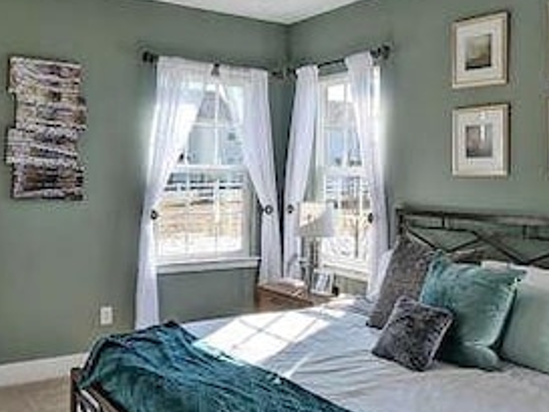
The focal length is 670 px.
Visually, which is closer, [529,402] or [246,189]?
[529,402]

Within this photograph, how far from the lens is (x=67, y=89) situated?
4639 mm

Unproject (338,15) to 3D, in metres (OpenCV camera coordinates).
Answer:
(0.50, -1.47, 5.05)

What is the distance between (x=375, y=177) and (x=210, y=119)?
153 centimetres

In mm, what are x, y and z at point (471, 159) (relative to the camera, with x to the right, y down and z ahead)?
(1188, -280, 3939)

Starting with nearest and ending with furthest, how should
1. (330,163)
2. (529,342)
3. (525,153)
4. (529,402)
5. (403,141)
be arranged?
(529,402) < (529,342) < (525,153) < (403,141) < (330,163)

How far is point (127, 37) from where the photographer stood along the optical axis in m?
4.88

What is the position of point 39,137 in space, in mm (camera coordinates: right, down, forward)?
(-1566, -464, 4563)

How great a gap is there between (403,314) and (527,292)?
0.55m

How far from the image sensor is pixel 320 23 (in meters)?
5.26

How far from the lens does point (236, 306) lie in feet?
18.0

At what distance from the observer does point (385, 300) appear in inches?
136

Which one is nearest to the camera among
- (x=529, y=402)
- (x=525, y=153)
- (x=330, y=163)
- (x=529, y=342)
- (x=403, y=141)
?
(x=529, y=402)

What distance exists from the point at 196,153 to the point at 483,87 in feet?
7.79

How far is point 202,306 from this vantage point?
17.5ft

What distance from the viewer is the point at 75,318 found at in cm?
480

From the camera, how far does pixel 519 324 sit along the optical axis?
9.04 feet

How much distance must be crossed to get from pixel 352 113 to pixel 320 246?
1.04 metres

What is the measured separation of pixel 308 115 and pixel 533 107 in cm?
207

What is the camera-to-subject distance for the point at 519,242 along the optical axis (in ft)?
12.0

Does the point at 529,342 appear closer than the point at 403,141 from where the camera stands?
Yes

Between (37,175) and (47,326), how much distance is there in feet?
3.39

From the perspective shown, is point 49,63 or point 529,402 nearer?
point 529,402
